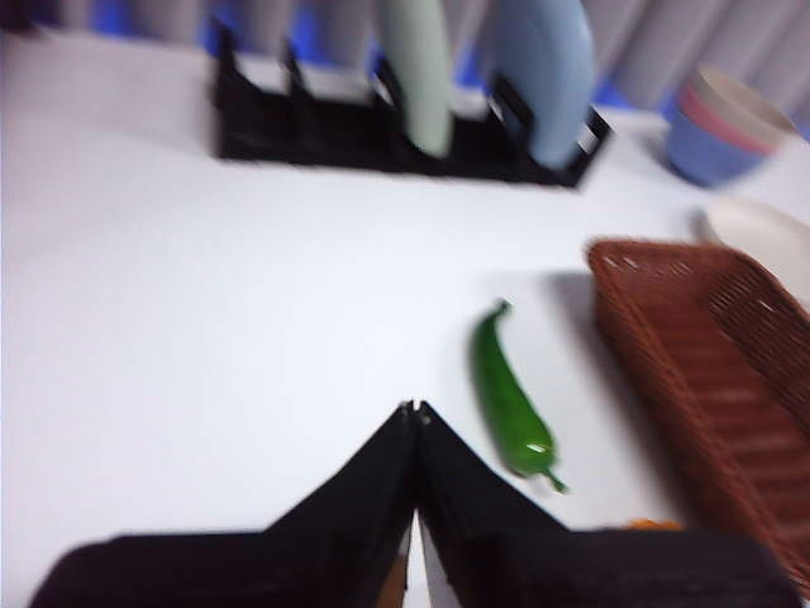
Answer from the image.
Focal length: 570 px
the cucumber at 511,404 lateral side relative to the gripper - right
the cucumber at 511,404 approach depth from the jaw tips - 21.0 centimetres
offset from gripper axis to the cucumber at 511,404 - right by 6.3 centimetres and down by 11.9 centimetres
